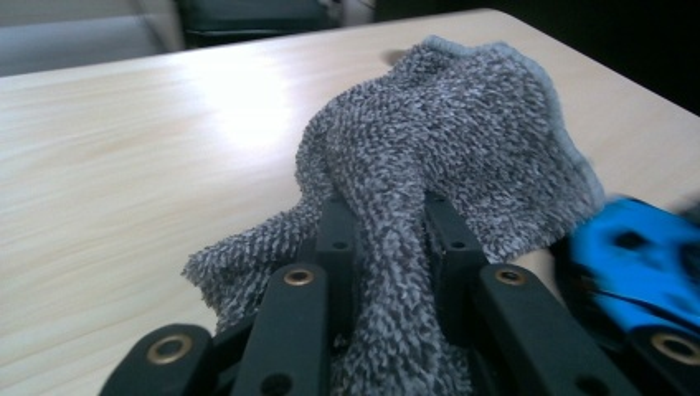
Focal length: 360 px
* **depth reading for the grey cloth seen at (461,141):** 10.2 centimeters
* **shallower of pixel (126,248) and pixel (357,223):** pixel (357,223)
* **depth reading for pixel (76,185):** 21.4 centimeters
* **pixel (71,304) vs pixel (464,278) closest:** pixel (464,278)
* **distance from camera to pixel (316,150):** 10.5 centimeters
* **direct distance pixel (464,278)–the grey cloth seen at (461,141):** 4.5 centimeters
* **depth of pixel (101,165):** 22.7 centimeters
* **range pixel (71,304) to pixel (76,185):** 8.0 centimeters
